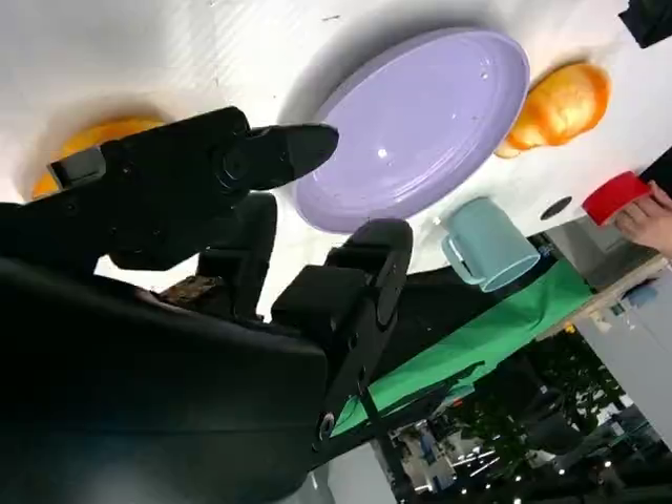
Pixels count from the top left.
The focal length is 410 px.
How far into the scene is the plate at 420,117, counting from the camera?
The depth is 314 millimetres.
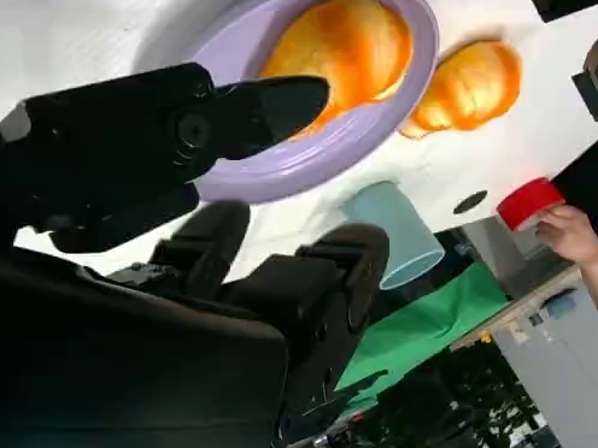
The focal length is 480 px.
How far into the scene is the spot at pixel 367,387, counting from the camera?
The depth is 1219 millimetres.
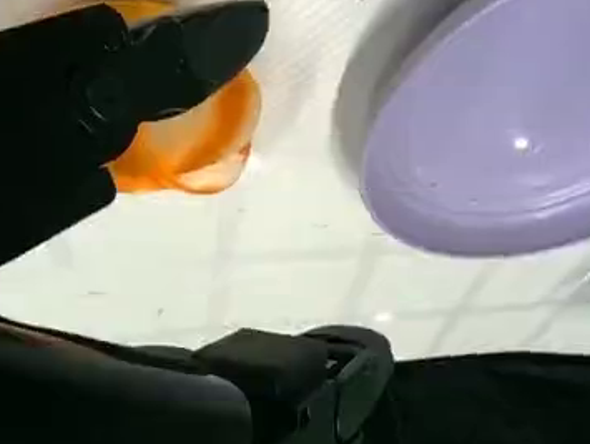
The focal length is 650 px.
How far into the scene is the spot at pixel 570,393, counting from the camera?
The depth is 893 millimetres.
